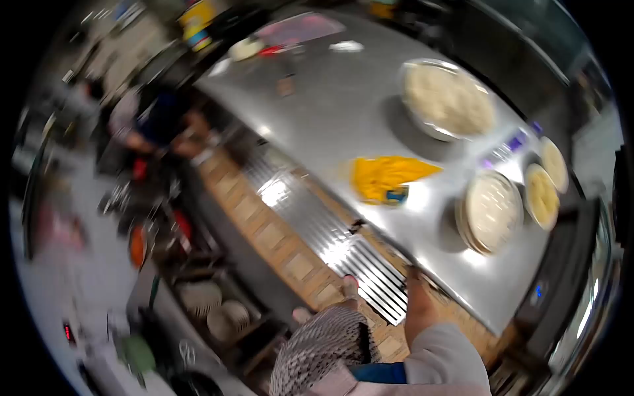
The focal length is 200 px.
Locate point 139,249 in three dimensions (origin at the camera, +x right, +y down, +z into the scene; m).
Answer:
(-1.015, 0.290, 0.771)

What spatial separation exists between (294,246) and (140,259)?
104.8 centimetres

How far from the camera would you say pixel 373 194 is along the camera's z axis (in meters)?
0.551

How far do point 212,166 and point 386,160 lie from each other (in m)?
1.488

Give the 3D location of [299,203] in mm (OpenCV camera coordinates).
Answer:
(-150, 43, 1434)

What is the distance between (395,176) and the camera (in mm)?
546

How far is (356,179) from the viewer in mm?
577

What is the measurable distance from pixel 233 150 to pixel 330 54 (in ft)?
3.993

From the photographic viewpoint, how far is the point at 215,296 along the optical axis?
105.4 cm

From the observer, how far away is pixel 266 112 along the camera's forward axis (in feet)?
2.448

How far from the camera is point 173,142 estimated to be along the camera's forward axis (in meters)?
1.369

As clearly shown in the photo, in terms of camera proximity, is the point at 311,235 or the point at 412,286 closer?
the point at 412,286

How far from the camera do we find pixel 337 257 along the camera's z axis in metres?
1.349

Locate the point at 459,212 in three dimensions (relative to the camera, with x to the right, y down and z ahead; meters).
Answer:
(0.354, 0.038, 0.428)

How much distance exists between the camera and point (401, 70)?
1.644 ft

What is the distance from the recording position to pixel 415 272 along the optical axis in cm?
55.8

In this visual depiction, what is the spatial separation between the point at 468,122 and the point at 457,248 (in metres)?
0.388

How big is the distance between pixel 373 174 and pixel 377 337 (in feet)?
4.151

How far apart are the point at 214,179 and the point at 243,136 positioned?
463 millimetres
